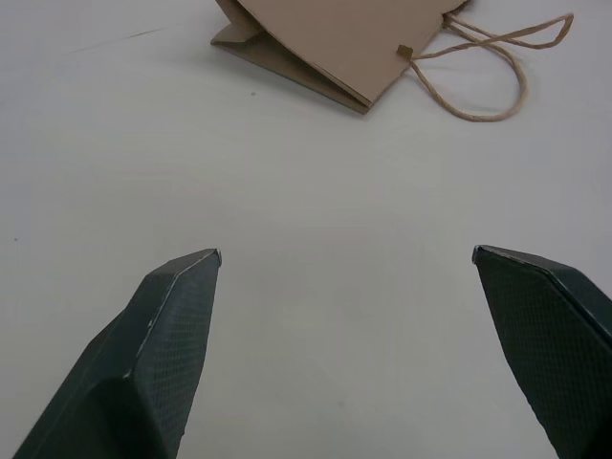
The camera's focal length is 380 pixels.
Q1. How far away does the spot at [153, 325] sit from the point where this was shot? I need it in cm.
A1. about 6.1 cm

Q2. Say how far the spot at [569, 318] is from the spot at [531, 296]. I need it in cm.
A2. about 1.1 cm

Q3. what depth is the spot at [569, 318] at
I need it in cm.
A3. about 6.6 cm

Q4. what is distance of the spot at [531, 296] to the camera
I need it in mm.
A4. about 76 mm

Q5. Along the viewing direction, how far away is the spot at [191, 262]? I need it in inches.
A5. about 3.3 in

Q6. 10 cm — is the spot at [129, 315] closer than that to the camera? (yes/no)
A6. yes

